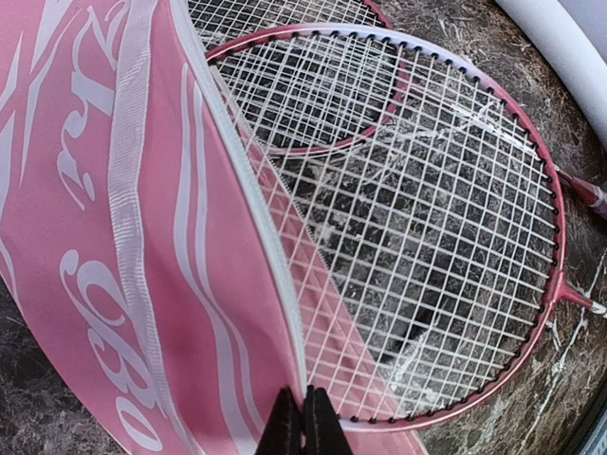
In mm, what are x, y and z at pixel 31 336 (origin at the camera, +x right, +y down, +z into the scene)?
(-166, 68, 151)

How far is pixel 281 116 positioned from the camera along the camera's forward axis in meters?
0.200

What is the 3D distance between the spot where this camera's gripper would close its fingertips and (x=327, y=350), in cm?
7.5

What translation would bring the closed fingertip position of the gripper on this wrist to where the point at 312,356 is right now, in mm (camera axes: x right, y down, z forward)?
(6, 12, 68)

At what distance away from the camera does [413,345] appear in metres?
0.194

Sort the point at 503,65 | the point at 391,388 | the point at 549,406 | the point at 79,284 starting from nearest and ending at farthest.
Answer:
1. the point at 79,284
2. the point at 391,388
3. the point at 549,406
4. the point at 503,65

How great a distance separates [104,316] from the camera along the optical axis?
0.152m

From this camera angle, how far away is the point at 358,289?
0.193 metres

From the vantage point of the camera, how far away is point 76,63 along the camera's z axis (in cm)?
17.1

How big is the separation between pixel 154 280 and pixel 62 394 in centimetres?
10.7

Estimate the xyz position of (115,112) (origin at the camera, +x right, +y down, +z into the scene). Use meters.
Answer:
(-0.108, -0.070, 0.167)

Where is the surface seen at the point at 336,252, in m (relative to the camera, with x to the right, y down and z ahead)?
(0.025, 0.014, 0.194)

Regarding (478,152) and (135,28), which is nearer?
(135,28)

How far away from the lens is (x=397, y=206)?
20.7 centimetres

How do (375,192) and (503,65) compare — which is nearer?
(375,192)

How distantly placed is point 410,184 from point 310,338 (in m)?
0.122

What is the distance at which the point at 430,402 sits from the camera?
7.48 inches

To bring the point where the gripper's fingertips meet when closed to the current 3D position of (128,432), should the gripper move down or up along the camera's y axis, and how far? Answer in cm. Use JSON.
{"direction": "down", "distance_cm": 6.3}

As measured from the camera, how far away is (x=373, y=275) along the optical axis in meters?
0.196

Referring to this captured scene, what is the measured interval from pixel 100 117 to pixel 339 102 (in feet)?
0.513

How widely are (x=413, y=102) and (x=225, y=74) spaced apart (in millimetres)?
140

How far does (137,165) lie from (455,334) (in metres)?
0.229

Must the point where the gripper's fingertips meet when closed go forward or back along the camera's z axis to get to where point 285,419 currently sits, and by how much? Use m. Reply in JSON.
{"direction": "back", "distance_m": 0.021}

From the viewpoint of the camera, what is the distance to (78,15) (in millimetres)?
174

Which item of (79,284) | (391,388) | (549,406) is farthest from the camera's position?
(549,406)

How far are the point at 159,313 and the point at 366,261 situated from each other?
0.123 m

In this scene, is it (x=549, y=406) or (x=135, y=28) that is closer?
(x=135, y=28)
